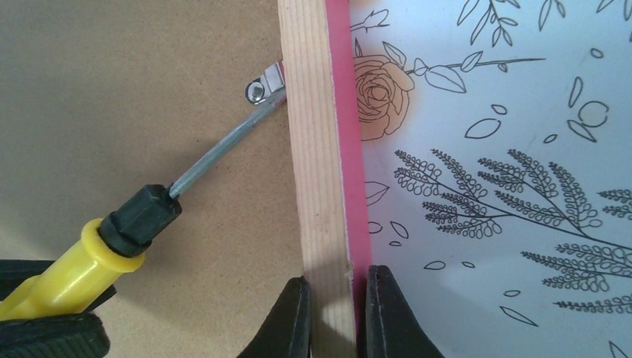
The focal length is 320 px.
<question>How far apart are the spot at pixel 219,285 and the spot at pixel 194,81 in real space, point to point?
a) 0.076 meters
b) 0.159 meters
c) 0.018 meters
d) 0.037 meters</question>
<answer>a)</answer>
<question>How far apart are the spot at pixel 346,286 and the spot at pixel 241,186 in real space, point to point?
a) 0.018 meters
b) 0.030 meters
c) 0.050 meters
d) 0.011 meters</question>
<answer>c)</answer>
<question>How far apart are the spot at pixel 480,327 and the spot at pixel 164,88 in real space, point to point?
a) 0.133 meters
b) 0.031 meters
c) 0.015 meters
d) 0.064 meters</question>
<answer>a)</answer>
<question>Determine whether the spot at pixel 171,214 is positioned at a distance of less than 0.056 meters from the camera.
a) Yes
b) No</question>
<answer>b)</answer>
